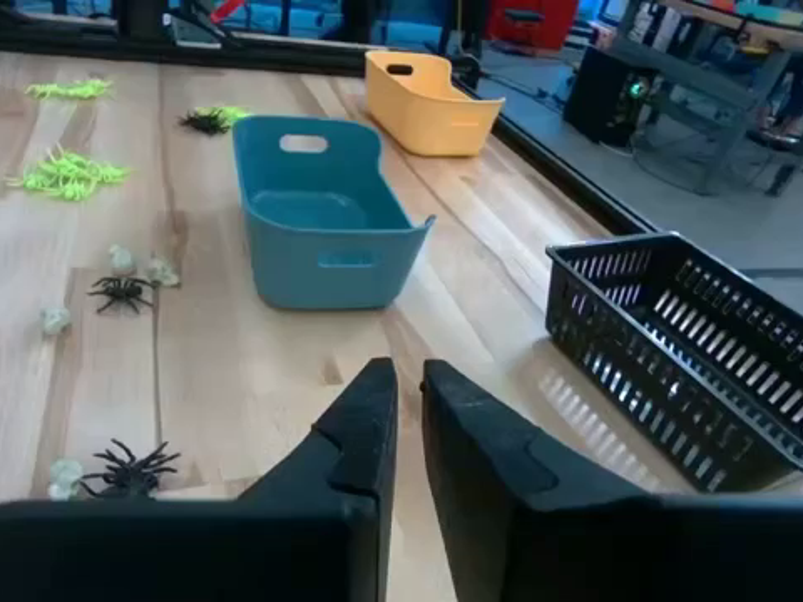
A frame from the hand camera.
In this photo, the way the black bin near (x=760, y=402) must go, left or right, to reach the black spider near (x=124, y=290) is left.
From the camera's view, relative to the teal bin near (x=335, y=241), the black spider is on the left.
Along the image's vertical axis, the teal bin near (x=335, y=241) is displaced from the black bin near (x=760, y=402) in this direction: up.
The vertical direction in the picture that takes the black bin near (x=760, y=402) to the black spider is up.
